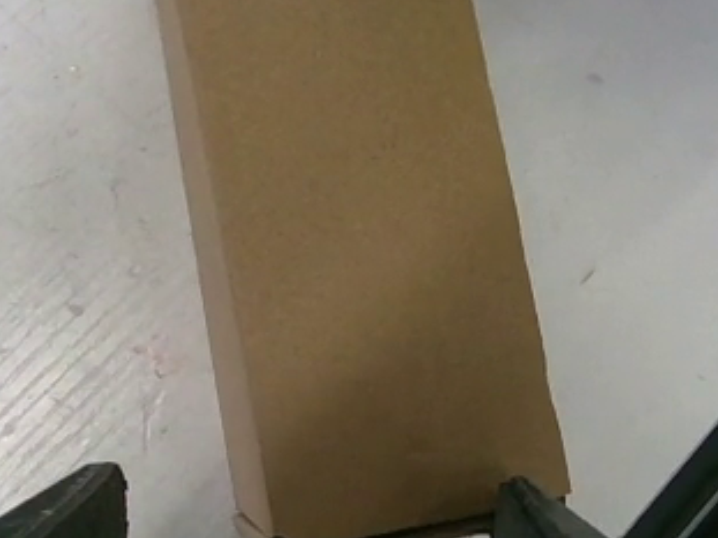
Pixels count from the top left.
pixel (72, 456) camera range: 8.7 in
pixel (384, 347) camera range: 5.9 in
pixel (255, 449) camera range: 5.8 in
